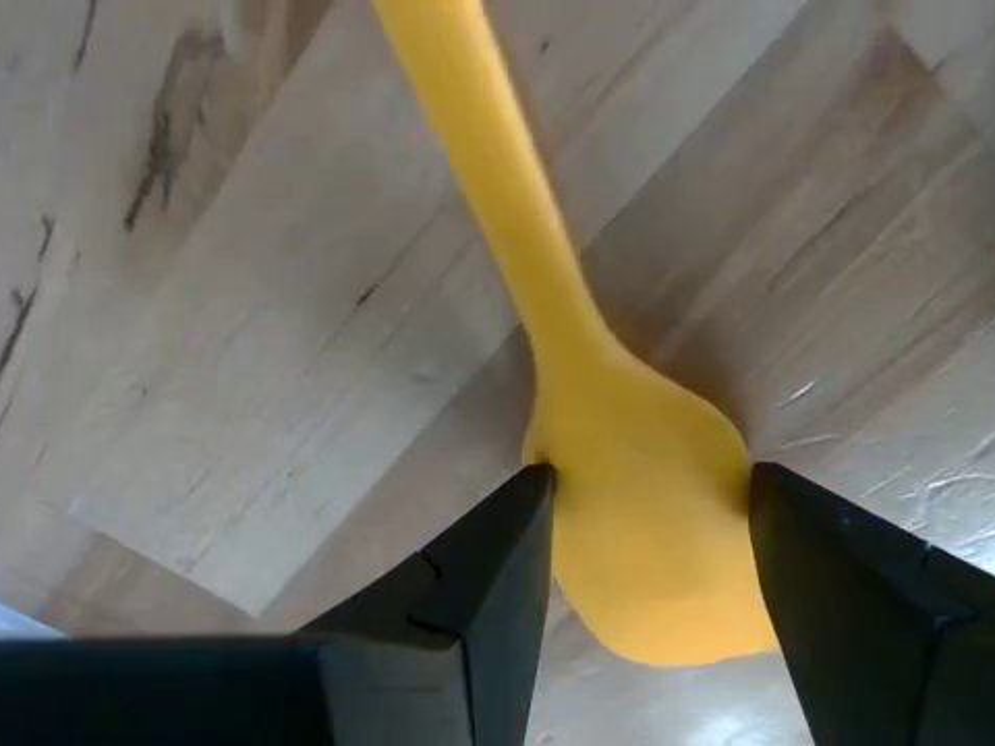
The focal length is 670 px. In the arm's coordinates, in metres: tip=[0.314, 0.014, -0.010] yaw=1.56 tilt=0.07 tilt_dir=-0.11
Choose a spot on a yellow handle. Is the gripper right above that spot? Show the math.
Yellow handle: pixel (442, 38)
Going straight down, the gripper lands at: (659, 486)
Offset right in the image ~ -0.029 m
Offset up in the image ~ 0.065 m
Image right, in the arm's axes = (cos(yaw), sin(yaw)) = (cos(1.56), sin(1.56)) = (0.011, 1.000)
Image up, in the arm's axes = (-sin(yaw), cos(yaw)) = (-1.000, 0.011)
Move = offset right * image right + offset up * image up = -0.029 * (0.011, 1.000) + 0.065 * (-1.000, 0.011) = (-0.065, -0.028) m
Target = tip + move = (0.314, 0.014) + (-0.065, -0.028) = (0.249, -0.014) m
Length of the move = sqrt((-0.065)**2 + (-0.028)**2) = 0.071 m
Lined up (within 0.02 m)? 0.071 >= 0.02, so no
